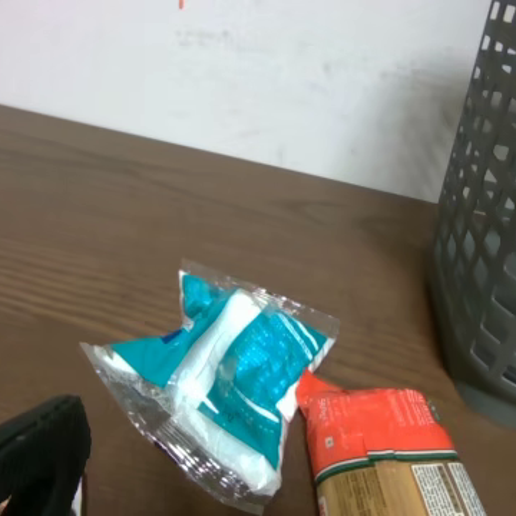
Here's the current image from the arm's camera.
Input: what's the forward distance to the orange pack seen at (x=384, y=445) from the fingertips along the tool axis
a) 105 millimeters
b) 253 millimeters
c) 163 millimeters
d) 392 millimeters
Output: a) 105 millimeters
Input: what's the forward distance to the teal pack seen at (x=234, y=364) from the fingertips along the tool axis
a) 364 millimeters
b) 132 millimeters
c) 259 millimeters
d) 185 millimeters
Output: b) 132 millimeters
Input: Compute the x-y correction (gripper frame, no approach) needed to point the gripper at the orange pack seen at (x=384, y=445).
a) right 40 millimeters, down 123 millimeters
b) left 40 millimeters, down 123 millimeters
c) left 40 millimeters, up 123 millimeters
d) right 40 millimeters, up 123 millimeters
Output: a) right 40 millimeters, down 123 millimeters
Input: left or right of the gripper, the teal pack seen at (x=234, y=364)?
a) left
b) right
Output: a) left
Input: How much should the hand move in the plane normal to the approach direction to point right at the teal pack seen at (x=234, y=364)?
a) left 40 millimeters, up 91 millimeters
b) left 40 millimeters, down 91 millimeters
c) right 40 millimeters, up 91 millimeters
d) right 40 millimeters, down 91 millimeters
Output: b) left 40 millimeters, down 91 millimeters
